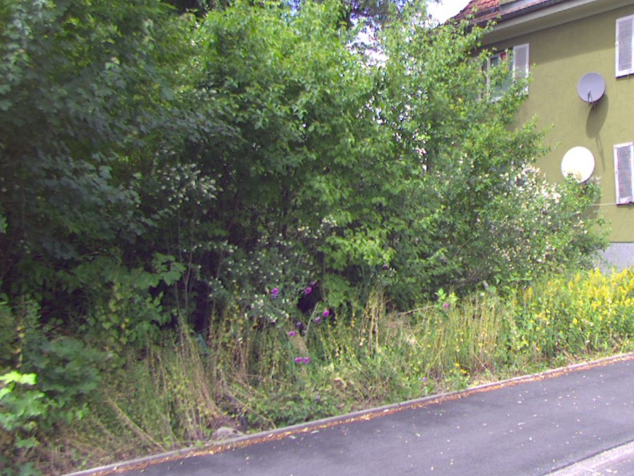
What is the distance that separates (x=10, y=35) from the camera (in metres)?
3.87

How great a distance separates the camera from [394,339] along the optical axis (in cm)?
673

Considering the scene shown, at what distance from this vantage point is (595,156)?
14509 mm

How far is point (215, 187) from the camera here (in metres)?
6.27

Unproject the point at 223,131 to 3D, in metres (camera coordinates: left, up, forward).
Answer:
(0.81, 0.90, 5.85)

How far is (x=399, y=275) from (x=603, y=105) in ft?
32.2

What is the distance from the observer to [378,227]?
7.59 meters

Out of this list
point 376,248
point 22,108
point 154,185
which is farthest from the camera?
point 376,248

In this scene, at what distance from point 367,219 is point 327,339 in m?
1.35

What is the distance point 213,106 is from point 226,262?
2172 mm

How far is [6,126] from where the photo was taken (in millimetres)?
4195

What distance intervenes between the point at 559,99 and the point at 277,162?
37.9ft

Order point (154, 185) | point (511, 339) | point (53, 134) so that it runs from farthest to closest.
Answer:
point (511, 339) > point (154, 185) > point (53, 134)

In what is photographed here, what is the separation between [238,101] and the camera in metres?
6.24

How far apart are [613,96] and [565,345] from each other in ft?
29.0

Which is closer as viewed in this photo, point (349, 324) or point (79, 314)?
point (79, 314)

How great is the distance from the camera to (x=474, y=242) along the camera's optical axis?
8589 millimetres

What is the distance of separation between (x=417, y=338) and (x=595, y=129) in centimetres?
1040

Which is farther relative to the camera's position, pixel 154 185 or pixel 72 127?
pixel 154 185

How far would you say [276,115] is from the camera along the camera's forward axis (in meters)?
6.17

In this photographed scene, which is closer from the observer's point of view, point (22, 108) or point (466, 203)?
point (22, 108)

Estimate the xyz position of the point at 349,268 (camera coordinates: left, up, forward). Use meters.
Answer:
(-0.38, -0.33, 7.40)

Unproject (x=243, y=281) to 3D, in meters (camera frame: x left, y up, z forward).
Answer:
(0.69, -0.39, 6.33)
